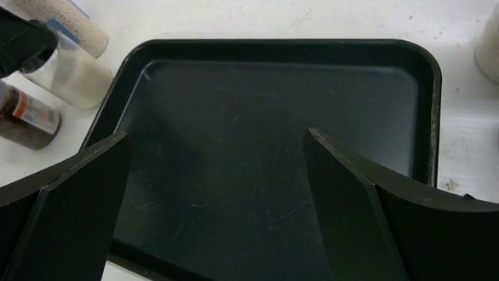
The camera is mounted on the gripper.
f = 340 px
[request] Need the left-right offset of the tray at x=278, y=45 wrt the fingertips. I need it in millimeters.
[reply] right 56 millimeters
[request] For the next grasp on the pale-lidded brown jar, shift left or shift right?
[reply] left
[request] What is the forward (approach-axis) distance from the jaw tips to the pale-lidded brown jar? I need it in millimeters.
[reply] 151 millimeters
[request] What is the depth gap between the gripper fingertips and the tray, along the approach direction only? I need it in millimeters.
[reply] 173 millimeters
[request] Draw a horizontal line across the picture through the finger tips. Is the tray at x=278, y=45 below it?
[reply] no
